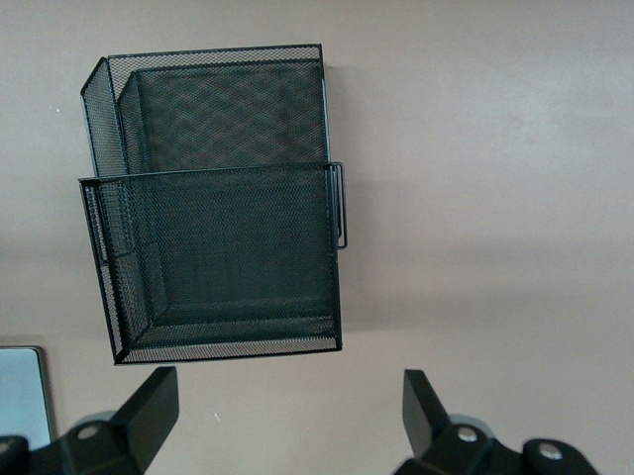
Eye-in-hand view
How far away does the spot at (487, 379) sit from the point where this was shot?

22.8 in

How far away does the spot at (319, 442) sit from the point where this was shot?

23.5 in

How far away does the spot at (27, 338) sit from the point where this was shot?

21.9 in

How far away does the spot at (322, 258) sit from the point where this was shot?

21.0 in

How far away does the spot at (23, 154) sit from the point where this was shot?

20.0 in

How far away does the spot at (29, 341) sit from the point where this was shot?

22.0 in

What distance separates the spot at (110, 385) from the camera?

22.6 in

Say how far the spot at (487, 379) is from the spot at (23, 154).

28.9 in

